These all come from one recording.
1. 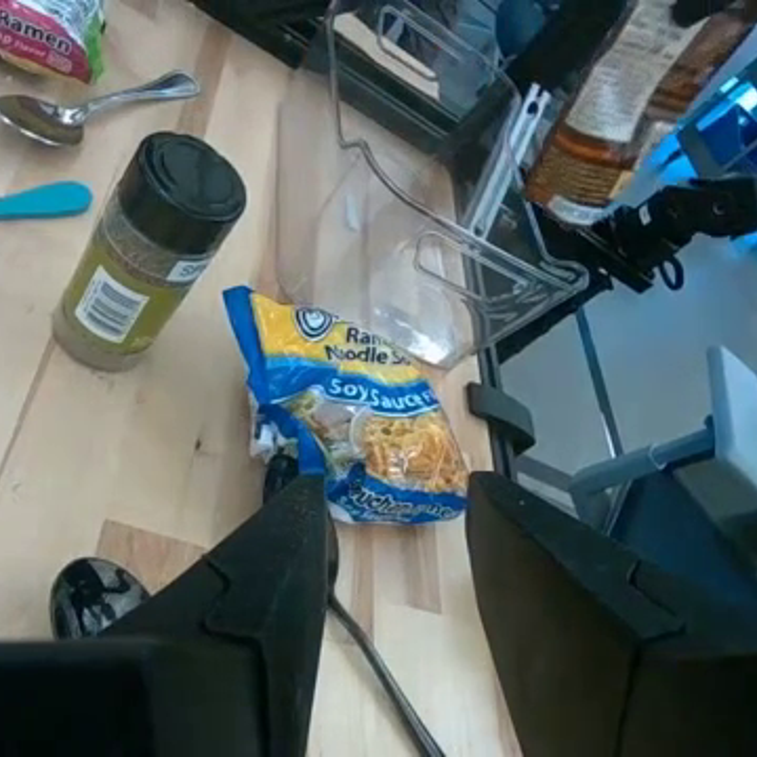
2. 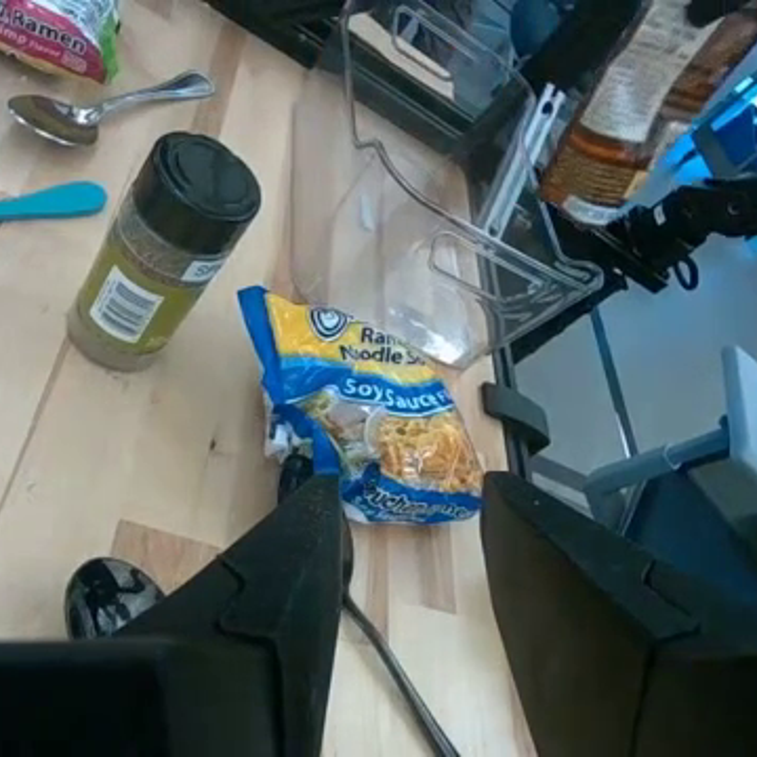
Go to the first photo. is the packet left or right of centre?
Left

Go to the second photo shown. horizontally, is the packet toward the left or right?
Left

